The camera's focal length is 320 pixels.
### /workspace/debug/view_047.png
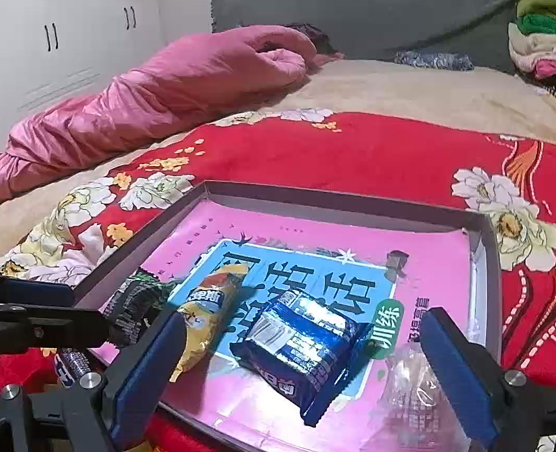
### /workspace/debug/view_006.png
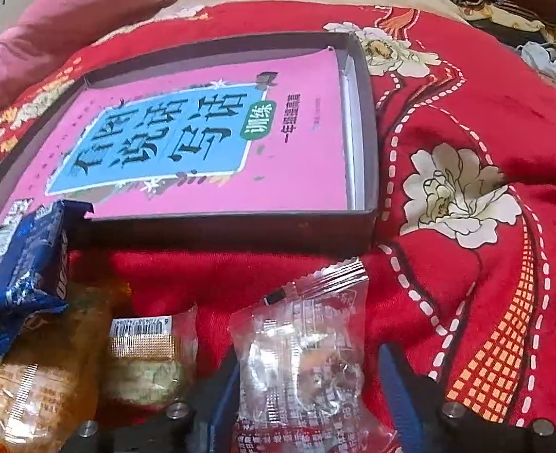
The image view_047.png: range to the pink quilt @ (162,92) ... 70.7 cm
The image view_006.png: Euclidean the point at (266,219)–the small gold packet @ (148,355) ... 6.6 cm
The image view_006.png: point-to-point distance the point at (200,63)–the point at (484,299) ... 30.9 cm
